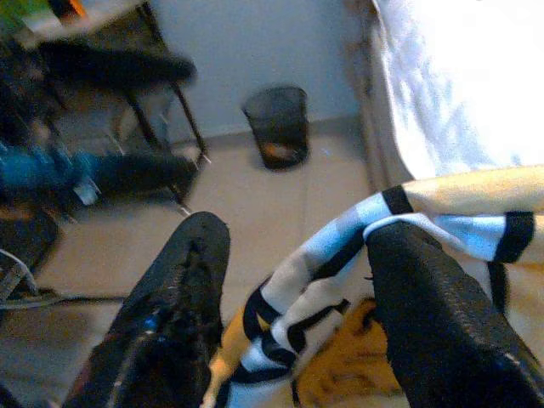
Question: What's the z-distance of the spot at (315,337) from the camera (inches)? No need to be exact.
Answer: 5 inches.

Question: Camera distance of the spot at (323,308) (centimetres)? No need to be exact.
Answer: 12 centimetres.

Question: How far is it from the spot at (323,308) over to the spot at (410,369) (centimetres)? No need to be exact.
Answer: 5 centimetres.

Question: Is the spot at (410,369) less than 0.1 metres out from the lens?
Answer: Yes.

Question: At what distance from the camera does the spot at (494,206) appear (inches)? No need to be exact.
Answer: 4 inches.

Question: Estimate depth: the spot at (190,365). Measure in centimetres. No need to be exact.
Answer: 6 centimetres.

